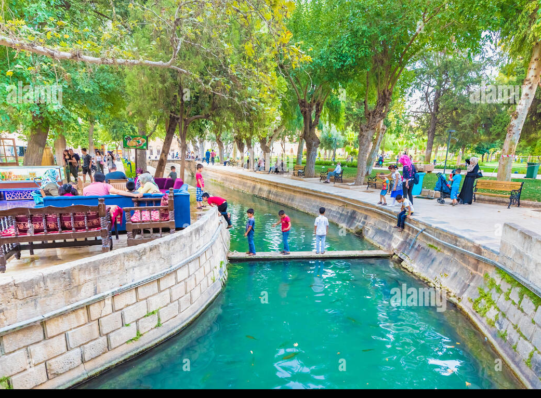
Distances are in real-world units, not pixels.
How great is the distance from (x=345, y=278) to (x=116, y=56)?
792 cm

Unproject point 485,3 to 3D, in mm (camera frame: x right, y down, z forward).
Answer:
(7905, -7214, 10311)

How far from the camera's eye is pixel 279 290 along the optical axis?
738cm

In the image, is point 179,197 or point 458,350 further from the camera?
point 179,197

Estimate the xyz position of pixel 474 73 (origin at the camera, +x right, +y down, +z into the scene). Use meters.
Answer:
(21.24, -13.21, 29.56)

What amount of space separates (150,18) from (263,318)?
9312mm

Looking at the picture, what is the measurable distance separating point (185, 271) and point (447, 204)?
10978 mm

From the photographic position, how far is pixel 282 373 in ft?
15.5

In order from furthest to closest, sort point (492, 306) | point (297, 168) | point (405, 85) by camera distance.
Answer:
1. point (297, 168)
2. point (405, 85)
3. point (492, 306)

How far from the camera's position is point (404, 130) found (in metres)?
37.1

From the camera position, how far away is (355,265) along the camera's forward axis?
8.96 m

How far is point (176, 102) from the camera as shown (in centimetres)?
1342

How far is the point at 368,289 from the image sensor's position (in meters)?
7.47

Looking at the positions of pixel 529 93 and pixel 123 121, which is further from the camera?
pixel 123 121

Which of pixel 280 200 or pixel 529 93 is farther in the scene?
pixel 280 200

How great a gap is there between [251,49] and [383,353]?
685cm

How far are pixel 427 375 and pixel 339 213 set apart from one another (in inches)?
372

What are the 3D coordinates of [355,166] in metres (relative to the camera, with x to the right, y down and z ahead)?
(9.27, -3.66, 31.11)

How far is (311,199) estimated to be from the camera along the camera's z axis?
16.6 meters

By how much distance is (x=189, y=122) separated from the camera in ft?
45.7

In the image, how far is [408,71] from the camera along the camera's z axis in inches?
747

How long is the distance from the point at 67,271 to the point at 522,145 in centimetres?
4051

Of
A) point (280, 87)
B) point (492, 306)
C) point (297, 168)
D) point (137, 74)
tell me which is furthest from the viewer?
point (297, 168)
